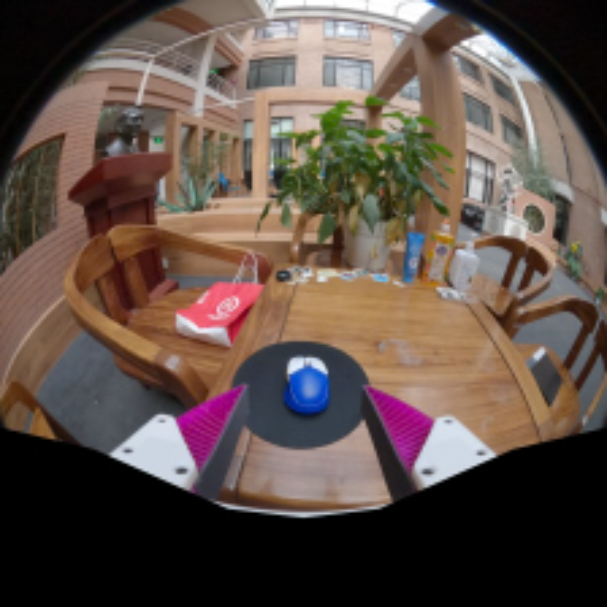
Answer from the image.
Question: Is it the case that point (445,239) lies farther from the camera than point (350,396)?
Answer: yes

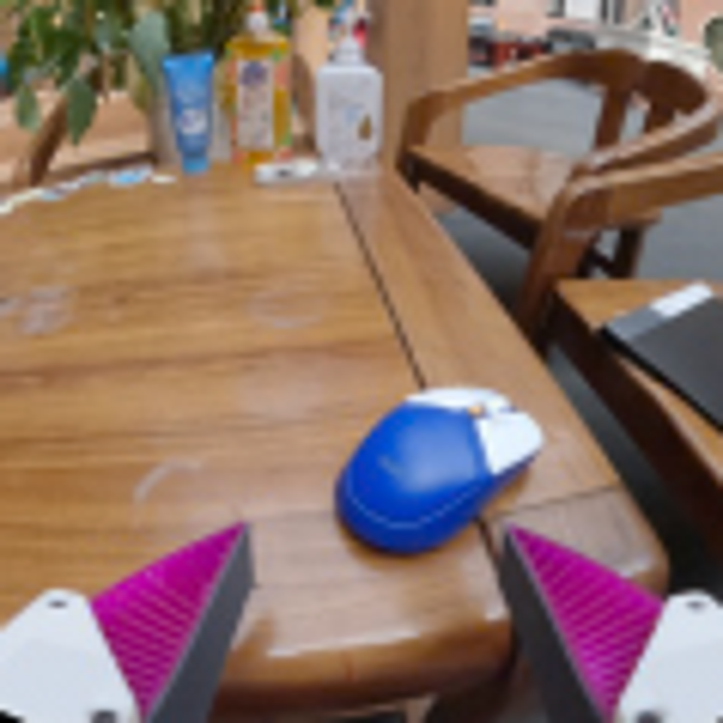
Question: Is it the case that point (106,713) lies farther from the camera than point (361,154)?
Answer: no

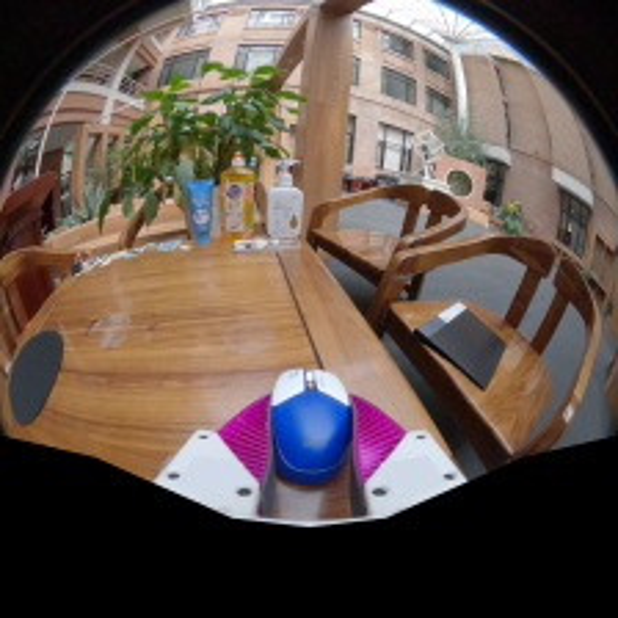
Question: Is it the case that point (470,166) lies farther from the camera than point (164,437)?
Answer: yes

